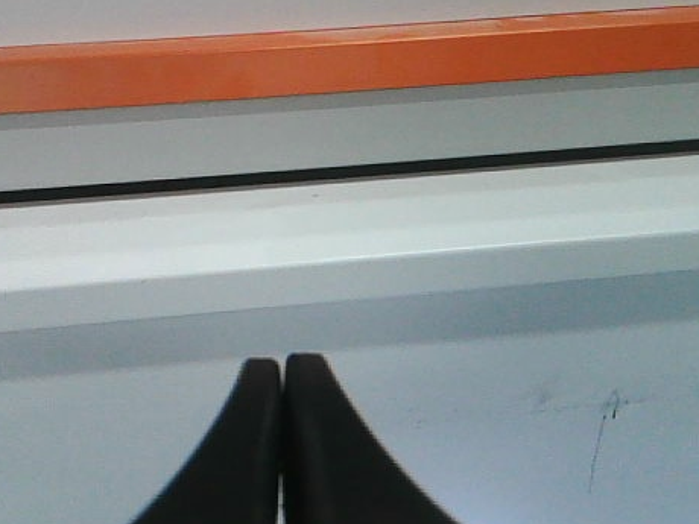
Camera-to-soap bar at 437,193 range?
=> no soap bar visible
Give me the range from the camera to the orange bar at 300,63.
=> 29.5 cm
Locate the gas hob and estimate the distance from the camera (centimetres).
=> no gas hob in this image
